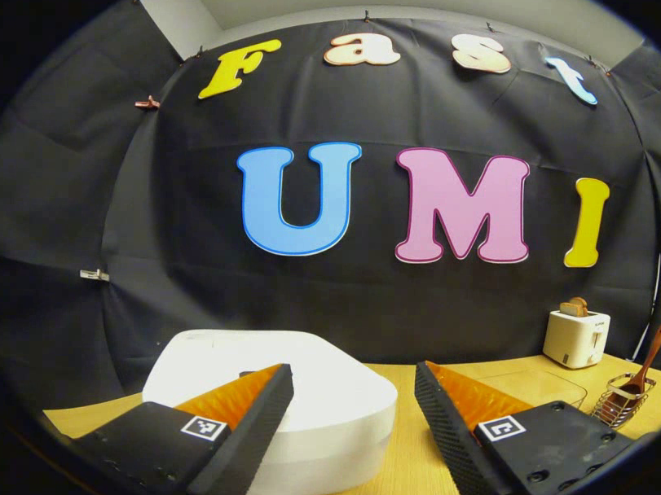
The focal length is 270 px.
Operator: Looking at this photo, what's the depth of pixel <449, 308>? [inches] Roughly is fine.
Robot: 23 inches
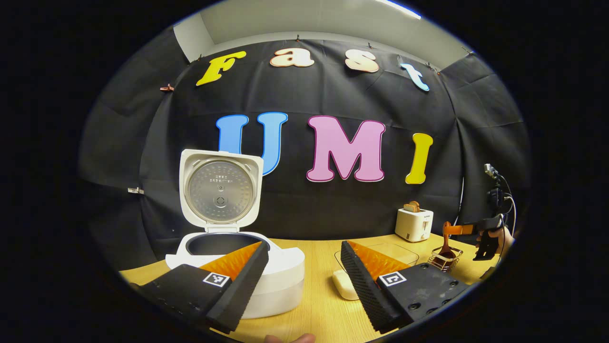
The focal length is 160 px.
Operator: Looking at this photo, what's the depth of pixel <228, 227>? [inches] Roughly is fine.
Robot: 15 inches
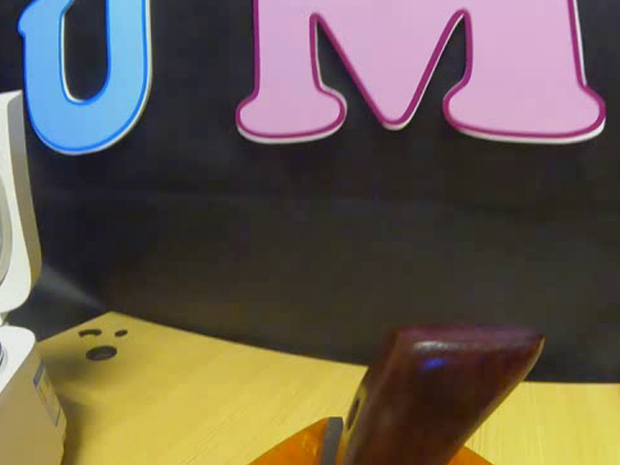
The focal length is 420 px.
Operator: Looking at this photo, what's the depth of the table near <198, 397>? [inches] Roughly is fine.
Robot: 19 inches
